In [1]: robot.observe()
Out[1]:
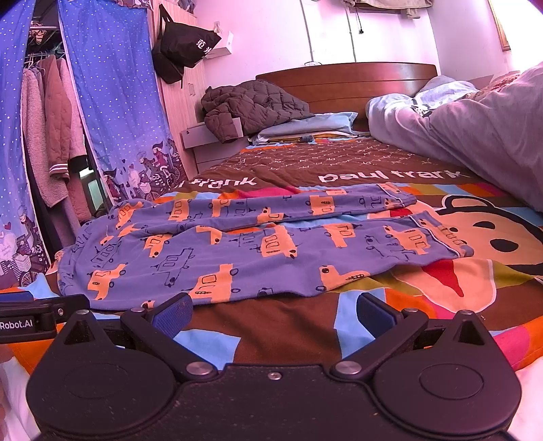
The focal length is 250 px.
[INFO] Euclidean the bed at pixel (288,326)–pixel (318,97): 186.6 cm.
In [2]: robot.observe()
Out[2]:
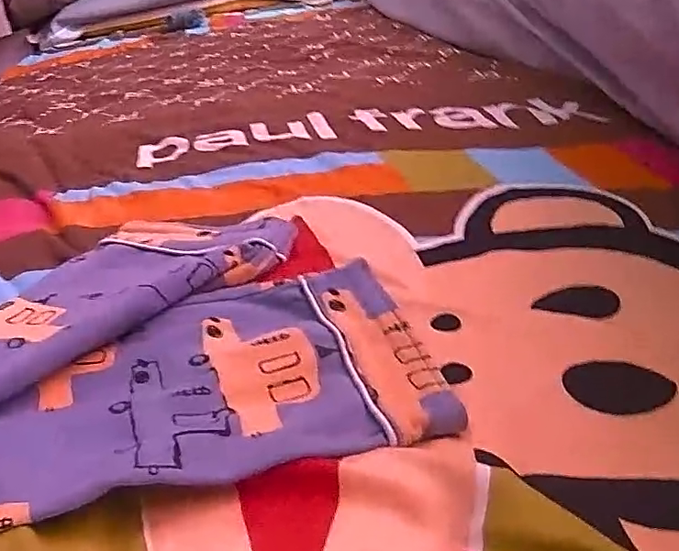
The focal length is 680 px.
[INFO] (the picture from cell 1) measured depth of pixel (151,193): 110.1 cm.
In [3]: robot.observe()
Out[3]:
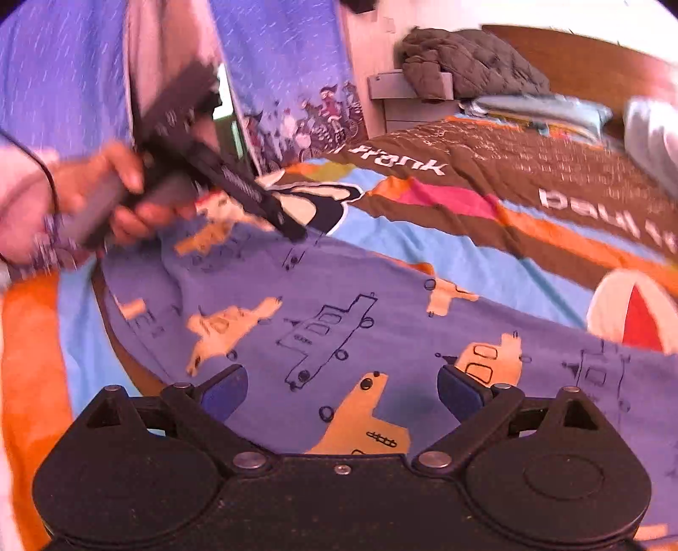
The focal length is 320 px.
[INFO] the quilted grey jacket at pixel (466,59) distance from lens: 100.0 cm.
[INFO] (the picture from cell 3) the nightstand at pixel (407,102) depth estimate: 127.1 cm.
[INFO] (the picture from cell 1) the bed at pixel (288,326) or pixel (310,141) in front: The bed at pixel (288,326).
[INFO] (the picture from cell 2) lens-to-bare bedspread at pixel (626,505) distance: 19.9 cm.
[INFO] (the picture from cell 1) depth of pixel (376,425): 3.7 cm.
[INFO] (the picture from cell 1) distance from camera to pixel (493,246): 24.5 cm.
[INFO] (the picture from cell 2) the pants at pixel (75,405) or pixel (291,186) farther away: Pixel (291,186).
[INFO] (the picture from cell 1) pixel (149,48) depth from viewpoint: 102.9 cm.
